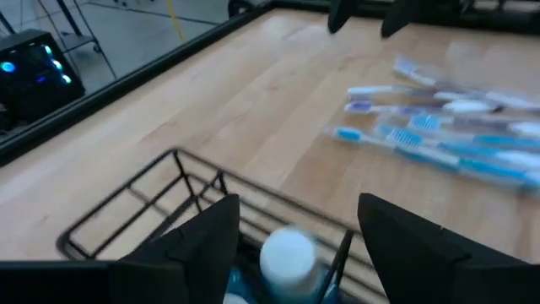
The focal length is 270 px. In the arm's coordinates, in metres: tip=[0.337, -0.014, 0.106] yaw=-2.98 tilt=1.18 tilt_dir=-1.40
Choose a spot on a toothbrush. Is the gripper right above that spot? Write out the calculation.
Toothbrush: at (475, 168)
Spot straight below the gripper: below the image
Gap right in the image ≈ 0.170 m
Gap up in the image ≈ 0.103 m
Image right, in the arm's axes = (cos(yaw), sin(yaw)) = (cos(-2.98), sin(-2.98)) = (-0.987, -0.161)
Image up, in the arm's axes = (-sin(yaw), cos(yaw)) = (0.161, -0.987)
Move = gap right × image right + gap up × image up = 0.170 × (-0.987, -0.161) + 0.103 × (0.161, -0.987) = (-0.151, -0.129) m
Target = tip + move = (0.337, -0.014) + (-0.151, -0.129) = (0.186, -0.143) m
Length of the move = √((-0.151)² + (-0.129)²) = 0.199 m
Lined up (within 0.02 m)? 0.199 ≥ 0.02, so no
